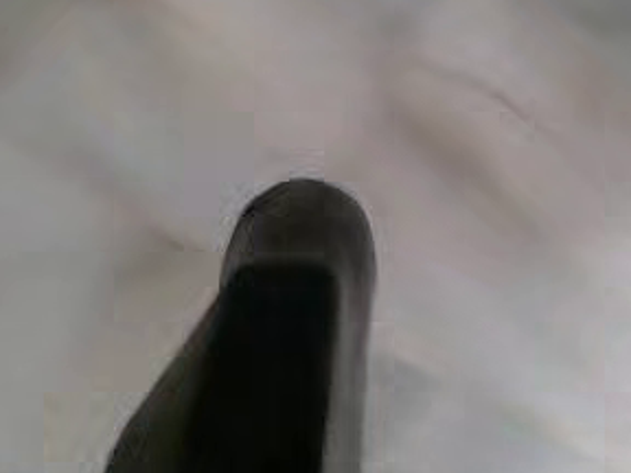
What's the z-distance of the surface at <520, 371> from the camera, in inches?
about 24.0 inches
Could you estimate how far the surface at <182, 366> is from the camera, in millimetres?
about 74 millimetres
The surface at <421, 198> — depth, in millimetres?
about 656 millimetres
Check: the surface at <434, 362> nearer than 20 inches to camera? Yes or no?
no
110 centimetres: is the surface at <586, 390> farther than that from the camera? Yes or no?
no
